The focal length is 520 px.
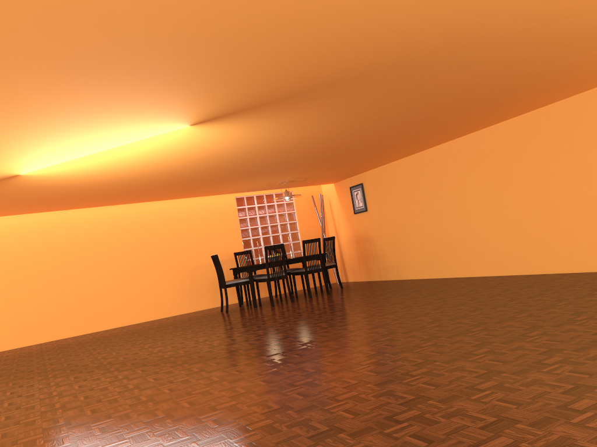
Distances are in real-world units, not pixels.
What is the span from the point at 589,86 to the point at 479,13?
2.70 m

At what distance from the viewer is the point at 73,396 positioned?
325 cm

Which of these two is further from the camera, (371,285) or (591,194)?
(371,285)

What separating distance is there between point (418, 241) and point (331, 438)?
5621mm

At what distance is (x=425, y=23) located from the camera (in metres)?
2.65

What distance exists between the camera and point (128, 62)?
99.4 inches

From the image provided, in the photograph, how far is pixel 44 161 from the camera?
13.7 ft

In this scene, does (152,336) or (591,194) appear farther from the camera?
(152,336)

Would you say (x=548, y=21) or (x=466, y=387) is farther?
(x=548, y=21)

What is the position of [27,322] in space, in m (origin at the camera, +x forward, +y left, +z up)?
(6.94, 3.63, -1.33)

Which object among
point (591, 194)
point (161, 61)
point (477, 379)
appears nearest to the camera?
point (477, 379)

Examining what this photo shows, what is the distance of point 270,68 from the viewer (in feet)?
9.59

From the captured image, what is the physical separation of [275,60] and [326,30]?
0.39m

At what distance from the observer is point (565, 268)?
17.3 feet

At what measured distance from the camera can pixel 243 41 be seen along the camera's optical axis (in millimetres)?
2495

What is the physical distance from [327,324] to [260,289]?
13.6ft

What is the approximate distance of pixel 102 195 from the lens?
6.24 metres

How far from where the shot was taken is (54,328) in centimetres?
707

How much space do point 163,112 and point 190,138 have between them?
801mm

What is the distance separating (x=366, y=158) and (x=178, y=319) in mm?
3391

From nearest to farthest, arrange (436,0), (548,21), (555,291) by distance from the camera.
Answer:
(436,0) < (548,21) < (555,291)

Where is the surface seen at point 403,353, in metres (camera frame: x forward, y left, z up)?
(2.94, -0.60, -0.74)

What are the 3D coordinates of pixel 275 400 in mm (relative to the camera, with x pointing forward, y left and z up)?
(2407, 107, -826)
